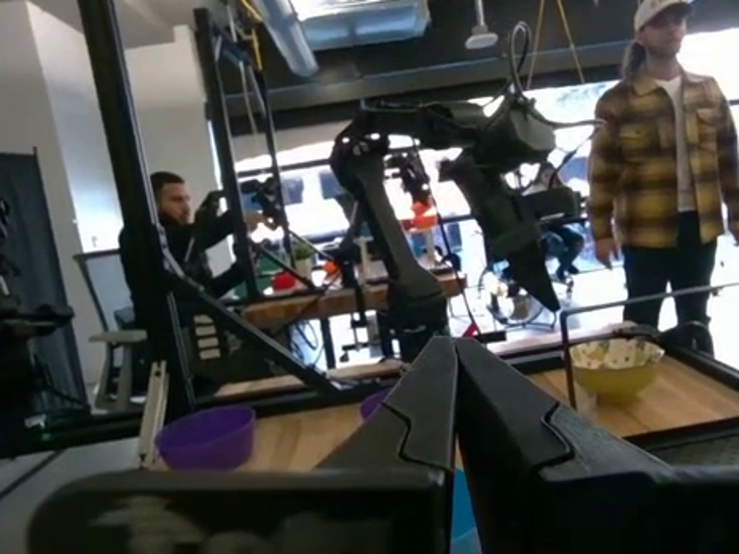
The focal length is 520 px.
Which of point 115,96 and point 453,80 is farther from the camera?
point 453,80

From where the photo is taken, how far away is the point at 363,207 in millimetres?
811

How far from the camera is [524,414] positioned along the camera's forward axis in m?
0.07

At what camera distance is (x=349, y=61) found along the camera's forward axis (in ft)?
14.72

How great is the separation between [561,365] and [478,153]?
1.245ft

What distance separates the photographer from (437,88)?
4.45 metres

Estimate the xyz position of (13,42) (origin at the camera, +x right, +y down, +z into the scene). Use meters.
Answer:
(-2.280, -1.514, 3.527)

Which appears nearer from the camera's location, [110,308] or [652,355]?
[652,355]

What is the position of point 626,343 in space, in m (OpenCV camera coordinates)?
(0.343, 0.088, 0.663)

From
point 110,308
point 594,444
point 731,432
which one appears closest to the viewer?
point 594,444

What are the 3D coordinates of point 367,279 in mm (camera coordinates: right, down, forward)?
(-4, 8, 1898)

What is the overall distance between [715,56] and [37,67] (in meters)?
5.12

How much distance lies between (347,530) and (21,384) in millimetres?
936

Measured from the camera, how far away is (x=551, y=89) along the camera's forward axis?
4.32 meters

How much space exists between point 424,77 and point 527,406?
4741mm

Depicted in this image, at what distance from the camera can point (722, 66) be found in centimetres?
408.4

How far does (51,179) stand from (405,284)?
3.64 meters

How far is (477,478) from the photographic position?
86 millimetres

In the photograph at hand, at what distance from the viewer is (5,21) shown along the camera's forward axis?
11.530 ft

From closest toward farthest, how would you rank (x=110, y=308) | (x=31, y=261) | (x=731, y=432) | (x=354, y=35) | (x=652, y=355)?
(x=731, y=432) < (x=652, y=355) < (x=110, y=308) < (x=31, y=261) < (x=354, y=35)

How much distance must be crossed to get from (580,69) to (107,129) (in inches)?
174.51

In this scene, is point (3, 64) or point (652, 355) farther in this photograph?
point (3, 64)

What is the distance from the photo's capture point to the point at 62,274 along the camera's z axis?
12.125ft
